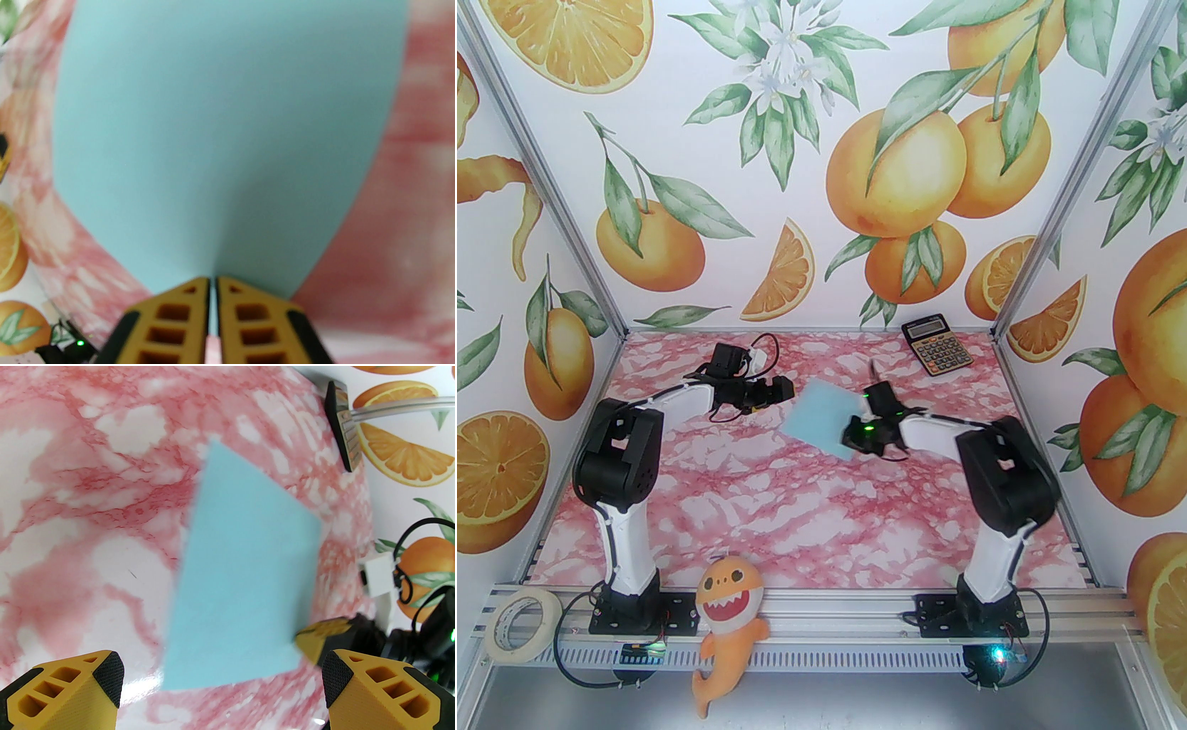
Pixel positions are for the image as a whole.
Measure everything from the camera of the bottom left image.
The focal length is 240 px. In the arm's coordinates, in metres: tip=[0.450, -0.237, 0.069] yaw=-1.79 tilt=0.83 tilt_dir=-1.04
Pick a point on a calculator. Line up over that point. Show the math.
Calculator: pixel (341, 426)
Going straight down, the gripper lands at: (143, 626)
Error right in the picture ≈ 0.328 m
Error up in the picture ≈ 0.283 m
Picture right, in the arm's axes = (cos(yaw), sin(yaw)) = (cos(-1.79), sin(-1.79)) = (-0.217, -0.976)
Picture up, in the arm's axes = (-sin(yaw), cos(yaw)) = (0.976, -0.217)
Move = error right × picture right + error up × picture up = 0.328 × (-0.217, -0.976) + 0.283 × (0.976, -0.217) = (0.205, -0.382) m
Goal = tip + move = (0.450, -0.237) + (0.205, -0.382) = (0.655, -0.619) m
Length of the move = √(0.205² + (-0.382)²) = 0.434 m
Lined up already (within 0.02 m)? 0.434 ≥ 0.02, so no
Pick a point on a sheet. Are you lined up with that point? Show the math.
Sheet: pixel (241, 594)
Going straight down, the gripper lands at: (143, 626)
Error right in the picture ≈ 0.087 m
Error up in the picture ≈ 0.014 m
Picture right, in the arm's axes = (cos(yaw), sin(yaw)) = (cos(-1.79), sin(-1.79)) = (-0.217, -0.976)
Picture up, in the arm's axes = (-sin(yaw), cos(yaw)) = (0.976, -0.217)
Move = error right × picture right + error up × picture up = 0.087 × (-0.217, -0.976) + 0.014 × (0.976, -0.217) = (-0.005, -0.088) m
Goal = tip + move = (0.450, -0.237) + (-0.005, -0.088) = (0.445, -0.325) m
Length of the move = √((-0.005)² + (-0.088)²) = 0.088 m
Lined up (within 0.02 m)? 0.088 ≥ 0.02, so no
